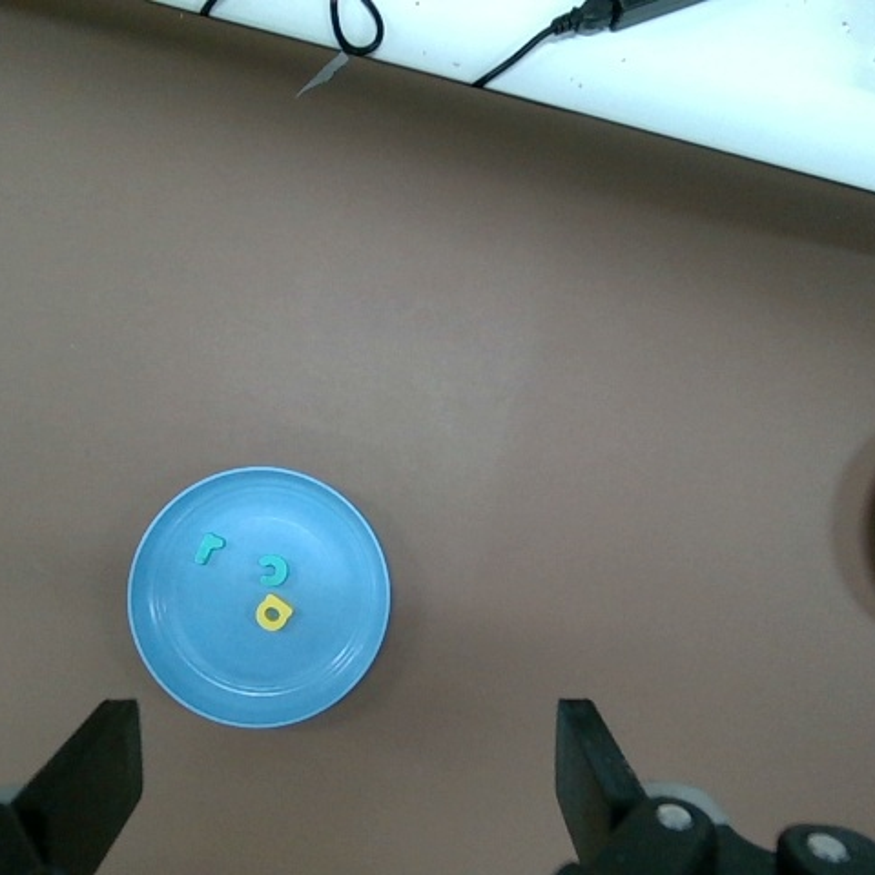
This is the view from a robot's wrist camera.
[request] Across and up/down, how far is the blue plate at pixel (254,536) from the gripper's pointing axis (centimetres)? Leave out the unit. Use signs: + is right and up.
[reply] -10.2, -4.4
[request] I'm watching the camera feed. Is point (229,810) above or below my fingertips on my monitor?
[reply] below
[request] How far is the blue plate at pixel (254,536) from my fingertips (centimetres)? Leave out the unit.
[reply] 40.7
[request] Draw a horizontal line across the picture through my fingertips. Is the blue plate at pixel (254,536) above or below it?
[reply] above
